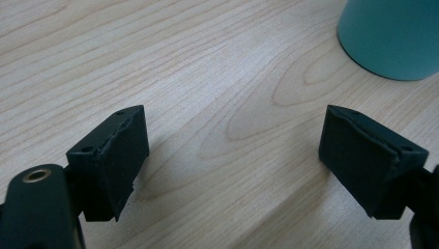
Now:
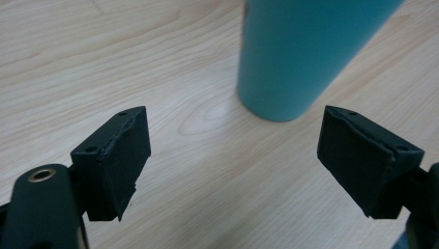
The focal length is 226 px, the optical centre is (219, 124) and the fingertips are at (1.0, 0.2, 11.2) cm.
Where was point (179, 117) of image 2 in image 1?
[269, 81]
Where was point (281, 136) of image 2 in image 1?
[415, 101]
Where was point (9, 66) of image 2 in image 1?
[34, 27]
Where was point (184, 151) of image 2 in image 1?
[286, 130]
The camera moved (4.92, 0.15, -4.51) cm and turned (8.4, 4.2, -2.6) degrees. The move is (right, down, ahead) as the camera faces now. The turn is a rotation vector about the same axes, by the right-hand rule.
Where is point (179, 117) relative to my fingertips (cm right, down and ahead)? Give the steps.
Same point in image 1: (269, 81)
Lens distortion: small
Without the rotation = (269, 81) rotated by (-8.4, -4.2, 2.6) degrees = (252, 117)
Shift in x = 252 - 179 = 73 px
Pixels from centre = 252 - 219 = 33 px
Depth = (focal length × move right - pixels from centre × move ahead) / shift = (226 × 4.92 - 33 × (-4.51)) / 73 = (1111.92 - (-148.83)) / 73 = 1260.75 / 73 = 17.3 cm
Right of the camera = (x - centre x) × depth / focal length = (179 - 219) × 17.3 / 226 = -3.1 cm
Down from the camera = (y - centre y) × depth / focal length = (117 - 124) × 17.3 / 226 = -0.5 cm
Offset = (right, down, depth) - fingertips = (-3.1, -0.5, 17.3) - (1.0, 0.2, 11.2) = (-4.1, -0.7, 6.1) cm
If I closed now, would that point be between the fingertips? no
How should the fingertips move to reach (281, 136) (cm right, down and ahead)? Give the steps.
Same point in image 1: (415, 101)
Lens distortion: small
Without the rotation = (415, 101) rotated by (-8.4, -4.2, 2.6) degrees = (388, 143)
Shift in x = 388 - 281 = 107 px
Pixels from centre = 388 - 219 = 169 px
Depth = (focal length × move right - pixels from centre × move ahead) / shift = (226 × 4.92 - 169 × (-4.51)) / 107 = (1111.92 - (-762.19)) / 107 = 1874.11 / 107 = 17.5 cm
Right of the camera = (x - centre x) × depth / focal length = (281 - 219) × 17.5 / 226 = 4.8 cm
Down from the camera = (y - centre y) × depth / focal length = (136 - 124) × 17.5 / 226 = 0.9 cm
Offset = (right, down, depth) - fingertips = (4.8, 0.9, 17.5) - (1.0, 0.2, 11.2) = (3.8, 0.7, 6.3) cm
If I closed now, would that point be between the fingertips? no
